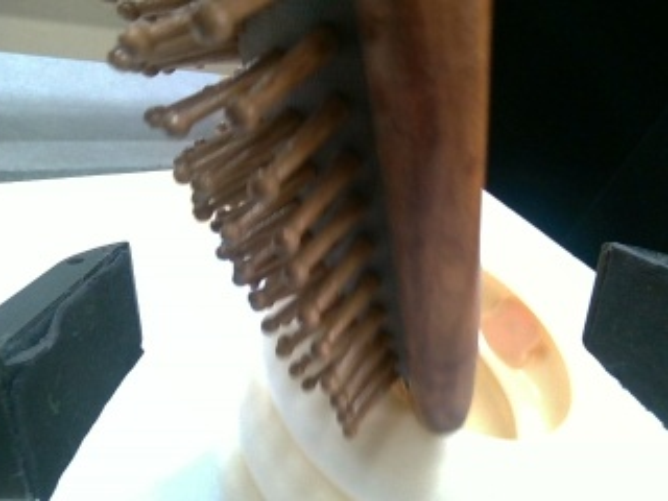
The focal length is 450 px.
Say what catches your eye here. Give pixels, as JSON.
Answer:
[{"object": "hairbrush", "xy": [424, 209]}]

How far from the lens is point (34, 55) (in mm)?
1131

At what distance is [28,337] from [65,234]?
0.739 feet

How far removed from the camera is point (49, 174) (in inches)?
49.71

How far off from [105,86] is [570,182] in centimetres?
128.2

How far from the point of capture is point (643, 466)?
263 mm

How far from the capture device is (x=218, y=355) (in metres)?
0.216

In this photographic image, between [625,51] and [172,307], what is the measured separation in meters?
1.007

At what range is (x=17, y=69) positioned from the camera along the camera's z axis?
114.1 cm

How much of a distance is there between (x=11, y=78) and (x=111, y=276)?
4.635 ft

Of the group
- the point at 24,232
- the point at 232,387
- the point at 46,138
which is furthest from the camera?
the point at 46,138

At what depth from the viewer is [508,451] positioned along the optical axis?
0.109 metres

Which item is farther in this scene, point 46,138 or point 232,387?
point 46,138

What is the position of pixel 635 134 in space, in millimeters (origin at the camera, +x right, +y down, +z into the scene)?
(589, -227, 907)

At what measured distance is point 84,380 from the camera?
7.1 centimetres

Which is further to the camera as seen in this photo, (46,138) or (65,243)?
(46,138)

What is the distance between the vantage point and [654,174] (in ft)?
2.962

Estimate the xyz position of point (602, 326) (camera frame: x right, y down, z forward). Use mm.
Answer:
(54, 15, 93)
